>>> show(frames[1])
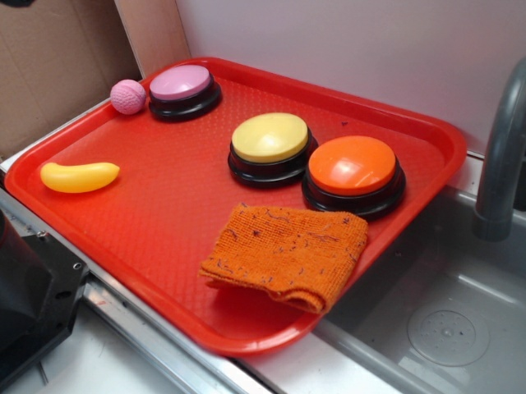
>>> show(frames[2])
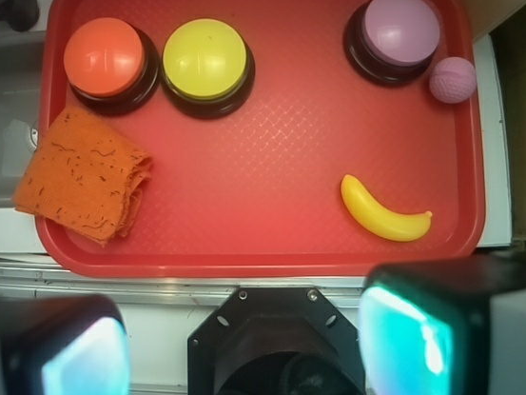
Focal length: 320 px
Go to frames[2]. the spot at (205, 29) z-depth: 0.280 metres
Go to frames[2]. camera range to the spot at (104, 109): 0.298 metres
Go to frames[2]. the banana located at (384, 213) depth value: 0.304 metres
